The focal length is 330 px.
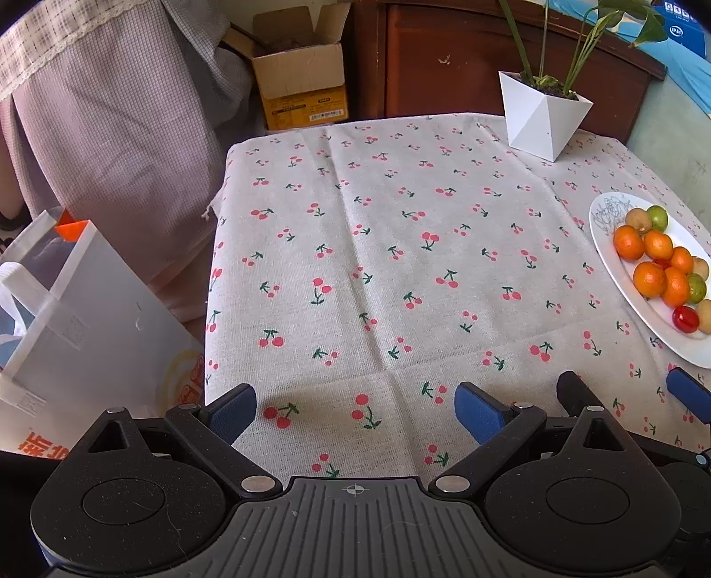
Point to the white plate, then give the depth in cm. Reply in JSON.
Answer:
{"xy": [622, 271], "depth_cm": 19.8}

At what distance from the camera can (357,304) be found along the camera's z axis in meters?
0.193

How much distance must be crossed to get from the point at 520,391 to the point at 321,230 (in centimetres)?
16.6

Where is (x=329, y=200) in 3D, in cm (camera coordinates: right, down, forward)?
(-2.1, -8.3, 25.1)

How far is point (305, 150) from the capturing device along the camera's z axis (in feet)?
0.966

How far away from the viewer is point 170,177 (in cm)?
36.5

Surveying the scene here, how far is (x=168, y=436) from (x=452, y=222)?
22.5 centimetres

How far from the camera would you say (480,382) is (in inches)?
6.55

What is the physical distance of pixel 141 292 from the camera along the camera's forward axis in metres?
0.307

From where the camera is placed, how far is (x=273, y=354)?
6.93 inches

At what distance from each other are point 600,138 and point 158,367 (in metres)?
0.690

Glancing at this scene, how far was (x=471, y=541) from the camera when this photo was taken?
0.044 meters

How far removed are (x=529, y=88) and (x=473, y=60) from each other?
7.8 centimetres

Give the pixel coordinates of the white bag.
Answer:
(66, 320)

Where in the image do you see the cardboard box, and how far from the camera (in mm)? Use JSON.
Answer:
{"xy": [302, 95], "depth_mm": 415}

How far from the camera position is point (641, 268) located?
183 mm

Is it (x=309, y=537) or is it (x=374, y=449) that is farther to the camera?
(x=374, y=449)

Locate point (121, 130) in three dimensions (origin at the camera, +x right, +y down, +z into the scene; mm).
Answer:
(-283, -213, 281)

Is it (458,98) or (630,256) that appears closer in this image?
(630,256)

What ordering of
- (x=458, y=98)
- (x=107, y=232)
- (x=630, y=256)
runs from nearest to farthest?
(x=630, y=256) → (x=458, y=98) → (x=107, y=232)
